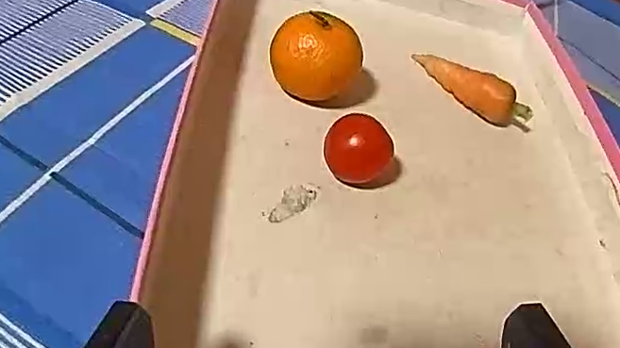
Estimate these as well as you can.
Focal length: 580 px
With respect to the small carrot at column 470, row 89, what is the relative position of the red tomato at column 358, row 150 along the camera's left/right, up/down and forward/back axes?
A: 2 in left / 1 in down / 3 in back B: 2 in right / 1 in down / 3 in back C: 2 in right / 1 in up / 3 in back D: 2 in left / 1 in up / 3 in back
=> A
Which vertical direction in the frame gets the red tomato at column 358, row 150 over to the mandarin?
A: up B: down
=> A
Is the pink-rimmed white tray at column 565, row 76 to the left or right of the mandarin in the image?
A: left B: right
=> B
Given a maximum jaw aperture of 0.5 in, is the red tomato at column 358, row 150 narrow enough to be grasped between the jaws?
A: Yes B: No
=> B
